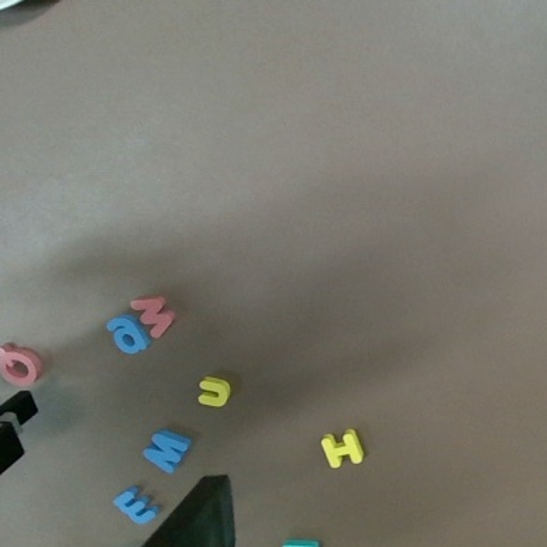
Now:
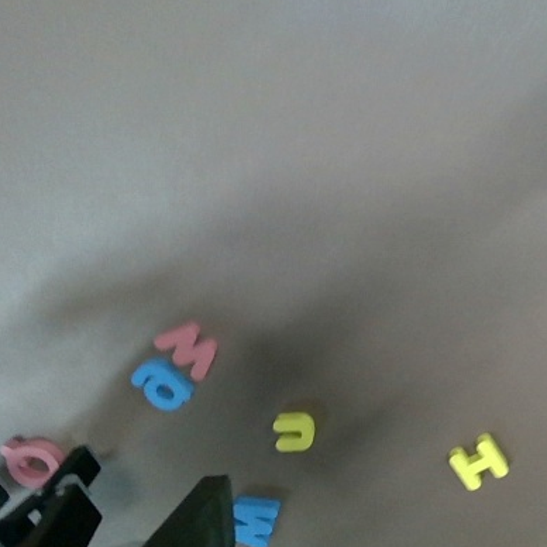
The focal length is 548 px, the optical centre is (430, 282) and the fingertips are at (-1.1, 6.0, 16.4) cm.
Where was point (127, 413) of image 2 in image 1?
[97, 348]
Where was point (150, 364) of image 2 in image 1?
[123, 318]
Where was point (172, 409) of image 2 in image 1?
[130, 353]
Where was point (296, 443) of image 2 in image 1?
[213, 400]
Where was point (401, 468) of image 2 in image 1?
[285, 438]
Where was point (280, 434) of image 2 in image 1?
[203, 391]
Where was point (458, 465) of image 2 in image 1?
[327, 447]
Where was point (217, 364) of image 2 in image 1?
[172, 329]
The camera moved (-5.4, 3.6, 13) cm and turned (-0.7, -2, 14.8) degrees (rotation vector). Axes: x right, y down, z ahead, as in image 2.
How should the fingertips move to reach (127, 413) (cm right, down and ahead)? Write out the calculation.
In image 1: (97, 348)
Lens distortion: small, but there's too little parallax to triangulate reliably
Depth by eye ≈ 34.2 cm
Right of the camera ≈ -19.1 cm
Down from the camera ≈ 8.3 cm
Offset = (right, down, depth) - fingertips = (-19.1, 8.3, 34.2) - (-1.1, 6.0, 16.4) = (-18.0, 2.3, 17.8) cm
Would the fingertips close on that exact spot? no
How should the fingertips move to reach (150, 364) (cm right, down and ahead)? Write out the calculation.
In image 1: (123, 318)
Lens distortion: small
Corrected for the turn = (123, 318) rotated by (0.7, 2, -14.8) degrees = (166, 384)
Parallax in y = 384 - 364 = 20 px
Pixels from centre = 384 - 282 = 102 px
Depth = (focal length × move down - pixels from centre × move ahead) / parallax = (548 × 3.6 - 102 × 13) / 20 = (1972.8 - 1326) / 20 = 646.8 / 20 = 32.3 cm
Right of the camera ≈ -16.7 cm
Down from the camera ≈ 4.8 cm
Offset = (right, down, depth) - fingertips = (-16.7, 4.8, 32.3) - (-1.1, 6.0, 16.4) = (-15.6, -1.2, 15.9) cm
Would the fingertips close on that exact spot? no
